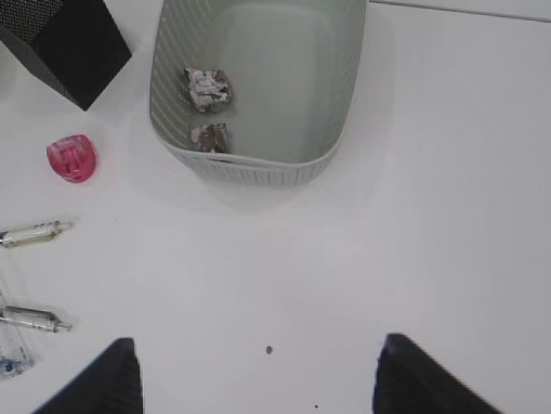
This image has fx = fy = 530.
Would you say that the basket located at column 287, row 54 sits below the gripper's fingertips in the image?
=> no
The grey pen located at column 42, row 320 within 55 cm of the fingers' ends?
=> yes
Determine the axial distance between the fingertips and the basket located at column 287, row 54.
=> around 0.423 m
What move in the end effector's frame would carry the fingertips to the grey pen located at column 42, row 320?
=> 0.173 m left, 0.175 m down, 0.287 m forward
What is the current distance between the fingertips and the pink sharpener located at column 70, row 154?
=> around 0.403 m
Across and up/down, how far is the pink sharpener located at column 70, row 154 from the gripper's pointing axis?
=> 0.156 m left, 0.054 m down
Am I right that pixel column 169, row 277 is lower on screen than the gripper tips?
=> no
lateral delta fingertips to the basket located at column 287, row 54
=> 0.039 m right
